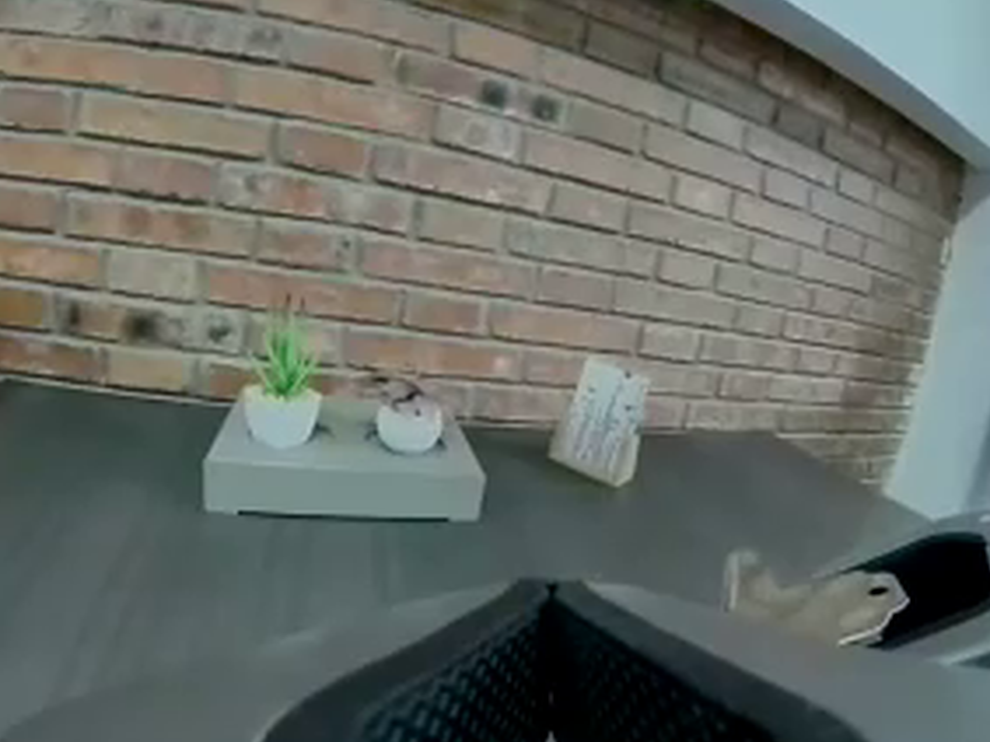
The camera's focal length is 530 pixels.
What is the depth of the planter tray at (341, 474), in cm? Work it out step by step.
Real size ~ 23.4 cm
Edge pixels: (208, 456), (477, 464)
Size in the image = sqrt((477 - 208)**2 + (464 - 456)**2) = 269 px
Distance from the camera = focal length * real size / size in the image = 530 * 23.4 / 269 = 46.1 cm
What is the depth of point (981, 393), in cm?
98.5
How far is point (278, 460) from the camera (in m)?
0.41
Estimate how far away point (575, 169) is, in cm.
70.1
